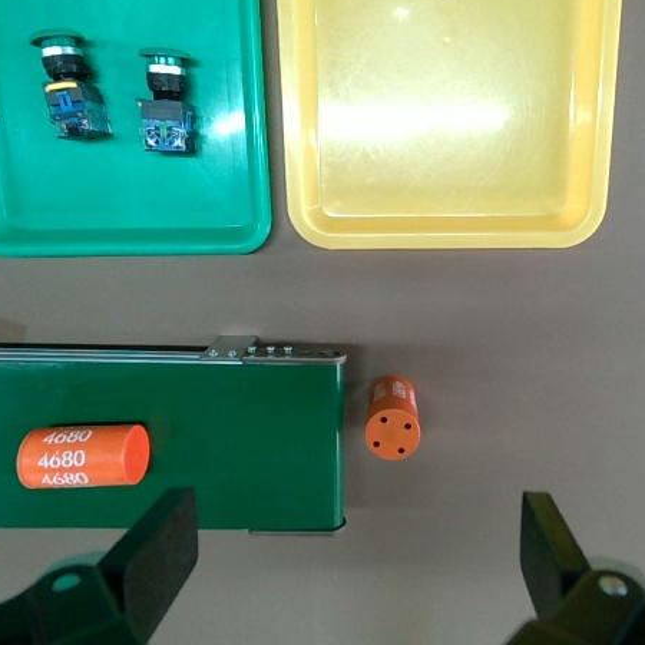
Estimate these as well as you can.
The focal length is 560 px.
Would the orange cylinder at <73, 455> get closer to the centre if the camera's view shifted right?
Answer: no
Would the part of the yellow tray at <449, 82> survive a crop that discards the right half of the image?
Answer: no
